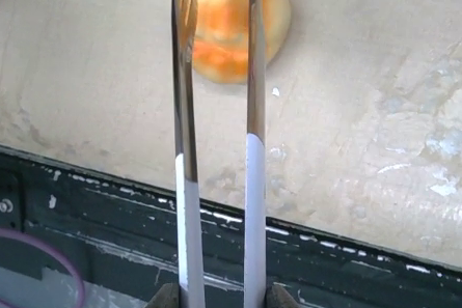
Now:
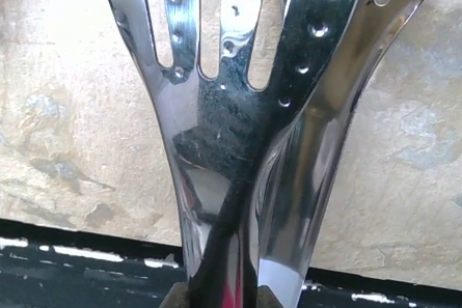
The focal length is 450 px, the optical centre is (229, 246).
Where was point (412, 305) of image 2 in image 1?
[439, 275]
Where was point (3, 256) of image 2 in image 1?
[226, 227]
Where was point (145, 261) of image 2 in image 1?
[300, 236]
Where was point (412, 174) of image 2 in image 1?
[437, 198]
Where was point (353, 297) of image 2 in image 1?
[407, 267]
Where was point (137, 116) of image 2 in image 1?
[316, 161]
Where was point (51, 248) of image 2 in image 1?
hidden
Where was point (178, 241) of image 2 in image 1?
[319, 226]
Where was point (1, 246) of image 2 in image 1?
[228, 221]
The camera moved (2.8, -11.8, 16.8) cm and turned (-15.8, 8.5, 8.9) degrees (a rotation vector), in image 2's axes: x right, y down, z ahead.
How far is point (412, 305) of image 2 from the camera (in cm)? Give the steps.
In image 1: (439, 275)
Lens distortion: small
Without the rotation = (439, 275) rotated by (15.8, -8.5, -8.9) degrees = (359, 124)
Parallax in y = 124 - 305 = -181 px
Pixels from centre = 124 - 246 = -122 px
Depth = (focal length * move down - pixels from centre * move ahead) / parallax = (450 * (-11.8) - (-122) * 16.8) / (-181) = (-5310 - (-2049.6)) / (-181) = -3260.4 / (-181) = 18.0 cm
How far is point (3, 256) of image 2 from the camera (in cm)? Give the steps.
In image 1: (226, 227)
Lens distortion: small
Without the rotation = (226, 227) rotated by (15.8, -8.5, -8.9) degrees = (143, 103)
Parallax in y = 103 - 256 = -153 px
Pixels from centre = 103 - 246 = -143 px
Depth = (focal length * move down - pixels from centre * move ahead) / parallax = (450 * (-11.8) - (-143) * 16.8) / (-153) = (-5310 - (-2402.4)) / (-153) = -2907.6 / (-153) = 19.0 cm
